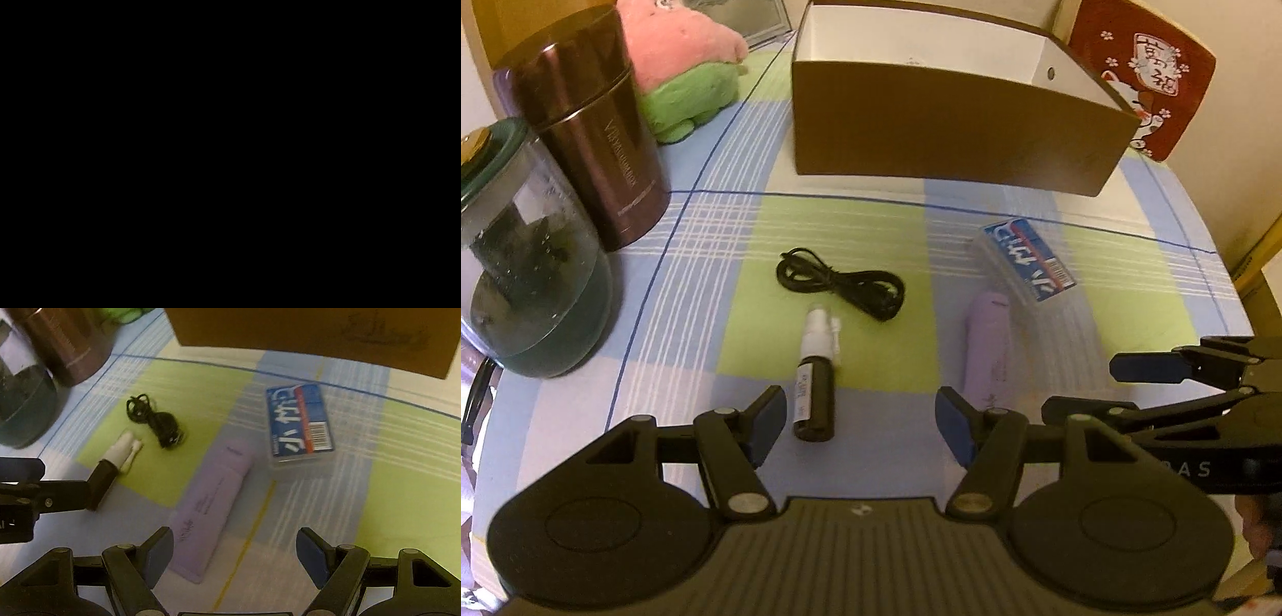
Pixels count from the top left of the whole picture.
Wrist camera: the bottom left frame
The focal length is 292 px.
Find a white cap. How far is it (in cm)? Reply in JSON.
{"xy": [115, 463], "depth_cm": 26.5}
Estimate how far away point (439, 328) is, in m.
0.21
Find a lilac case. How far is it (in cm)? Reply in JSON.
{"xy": [212, 505], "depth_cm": 21.4}
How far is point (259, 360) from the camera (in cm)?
32.1
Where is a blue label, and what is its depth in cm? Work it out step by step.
Location: (298, 423)
Edges: (268, 426), (327, 414)
Size in the image = sqrt((327 - 268)**2 + (426 - 414)**2) = 60 px
Actual size ~ 5.0 cm
Depth = focal length * actual size / size in the image = 292 * 5.0 / 60 = 24.3 cm
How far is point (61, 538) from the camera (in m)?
0.25
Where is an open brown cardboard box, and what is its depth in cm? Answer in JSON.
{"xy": [314, 310], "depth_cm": 25.3}
